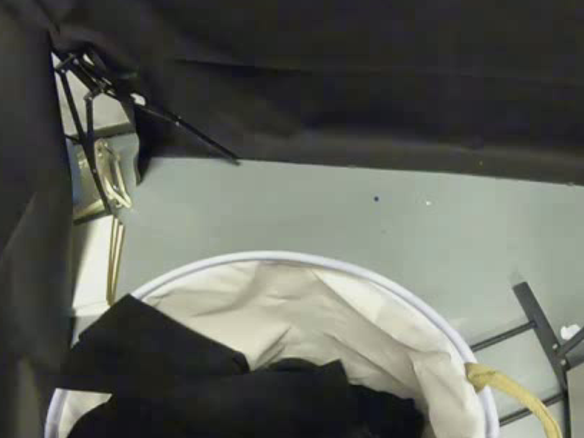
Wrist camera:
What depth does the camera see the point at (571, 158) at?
87.3 cm.
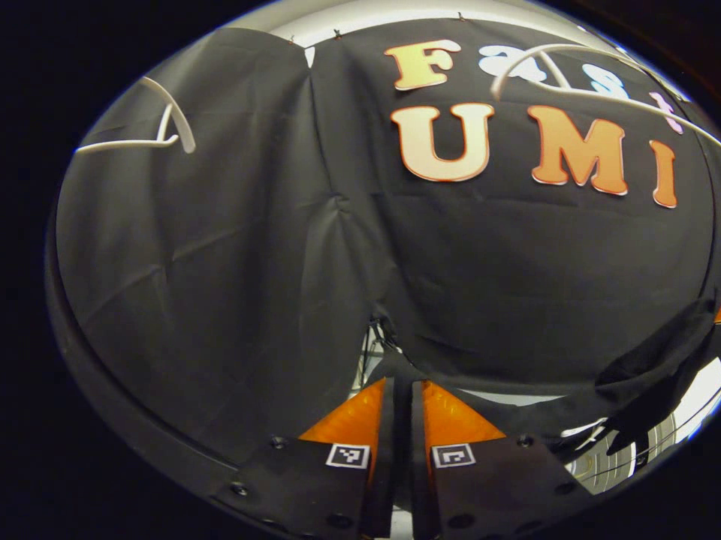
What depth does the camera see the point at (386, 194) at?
81.3 cm.
